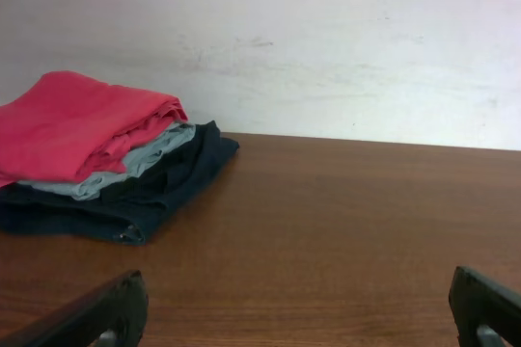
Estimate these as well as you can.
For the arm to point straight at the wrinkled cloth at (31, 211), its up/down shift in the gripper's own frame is 4.6 in down.
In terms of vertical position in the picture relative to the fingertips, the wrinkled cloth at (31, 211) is further up.
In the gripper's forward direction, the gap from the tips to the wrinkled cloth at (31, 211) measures 8.6 in.
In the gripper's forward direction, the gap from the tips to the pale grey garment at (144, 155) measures 11.7 in.
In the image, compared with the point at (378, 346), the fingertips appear higher.
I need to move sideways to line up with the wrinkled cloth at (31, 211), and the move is 11.8 in to the left.
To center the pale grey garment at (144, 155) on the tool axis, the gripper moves 7.9 in to the left and 3.2 in down.
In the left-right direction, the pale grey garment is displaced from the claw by 7.9 in to the left.
